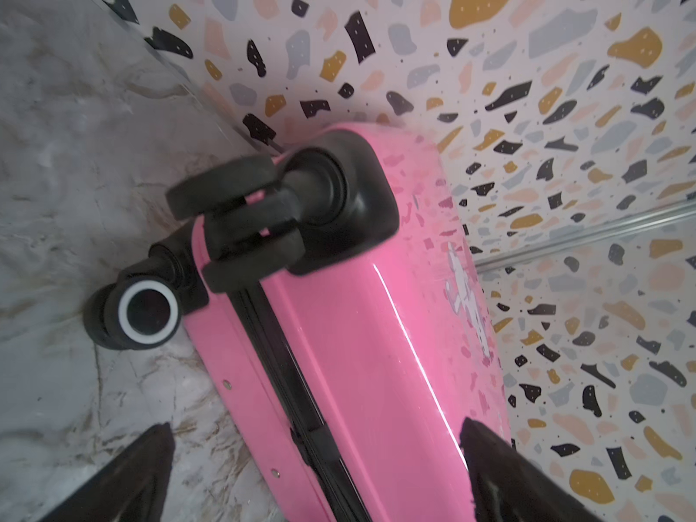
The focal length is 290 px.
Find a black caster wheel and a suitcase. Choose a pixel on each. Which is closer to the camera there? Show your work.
Black caster wheel: pixel (277, 251), depth ≈ 14.0 cm
Suitcase: pixel (315, 276), depth ≈ 19.6 cm
Comparison: 14.0 < 19.6
Answer: black caster wheel
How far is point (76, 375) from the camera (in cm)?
22.0
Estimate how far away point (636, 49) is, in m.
0.372
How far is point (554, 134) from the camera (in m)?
0.478
